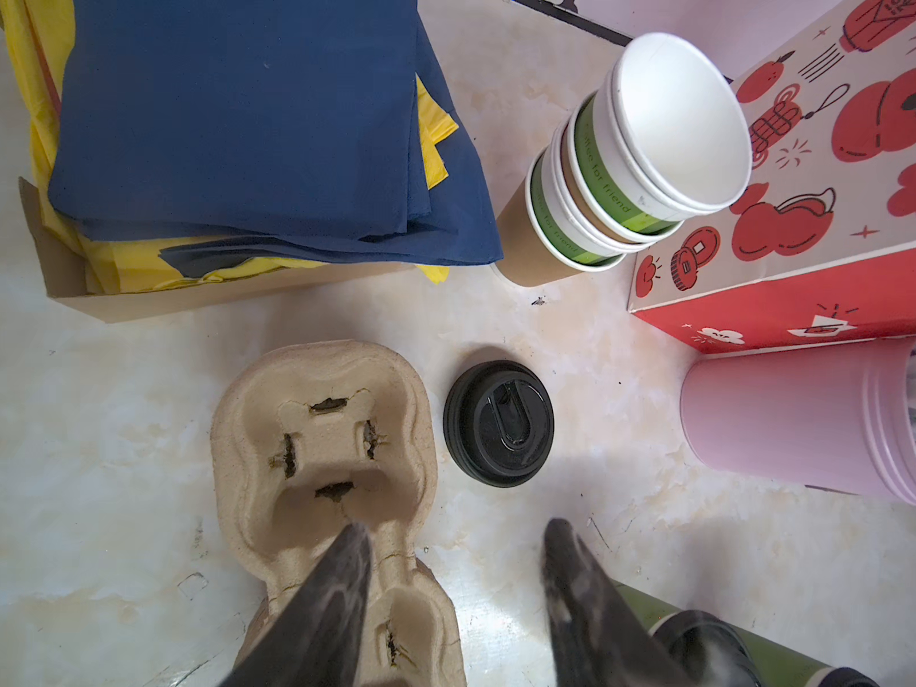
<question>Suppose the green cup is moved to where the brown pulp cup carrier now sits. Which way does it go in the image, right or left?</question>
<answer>left</answer>
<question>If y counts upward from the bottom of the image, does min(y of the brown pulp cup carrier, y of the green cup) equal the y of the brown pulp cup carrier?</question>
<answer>no</answer>
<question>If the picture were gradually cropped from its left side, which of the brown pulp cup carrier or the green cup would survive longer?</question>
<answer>the green cup</answer>
